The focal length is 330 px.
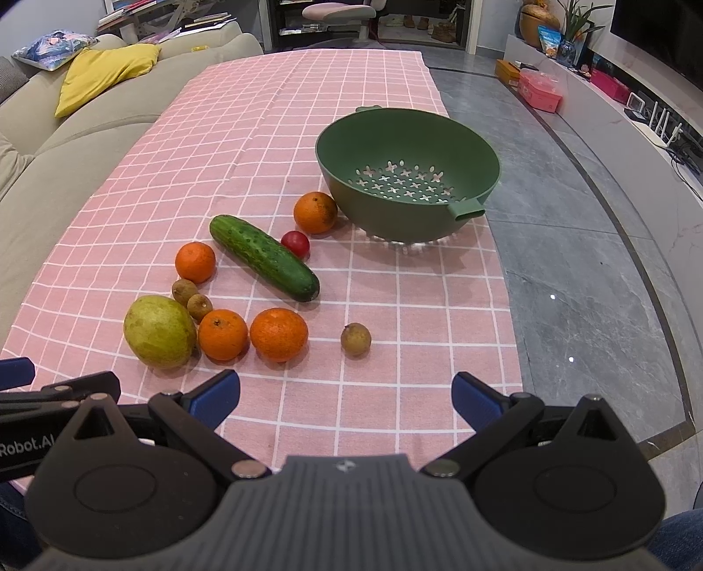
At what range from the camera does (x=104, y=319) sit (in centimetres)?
30.3

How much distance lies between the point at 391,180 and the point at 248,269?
0.705 ft

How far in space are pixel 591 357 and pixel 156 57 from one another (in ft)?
6.186

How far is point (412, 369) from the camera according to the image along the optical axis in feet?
0.889

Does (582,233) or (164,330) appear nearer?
(164,330)

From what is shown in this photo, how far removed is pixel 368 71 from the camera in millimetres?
672

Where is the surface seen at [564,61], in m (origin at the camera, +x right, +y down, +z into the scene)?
(1.382, -1.495, 1.335)

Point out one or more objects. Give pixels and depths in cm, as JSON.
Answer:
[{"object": "green colander", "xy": [407, 171], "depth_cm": 41.9}]

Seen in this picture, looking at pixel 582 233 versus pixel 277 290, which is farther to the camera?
pixel 582 233

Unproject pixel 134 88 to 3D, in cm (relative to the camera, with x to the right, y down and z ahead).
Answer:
(-71.3, -69.7, 76.3)

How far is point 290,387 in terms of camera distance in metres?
0.264

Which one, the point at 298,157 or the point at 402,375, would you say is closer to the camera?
the point at 402,375

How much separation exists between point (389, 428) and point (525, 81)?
7.139 ft

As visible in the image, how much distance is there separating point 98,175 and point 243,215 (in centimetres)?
41.4

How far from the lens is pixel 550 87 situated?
1409mm

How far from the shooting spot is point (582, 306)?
2.517ft

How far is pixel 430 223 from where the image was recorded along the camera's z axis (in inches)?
11.26

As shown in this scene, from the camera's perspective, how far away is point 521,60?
1.742 m
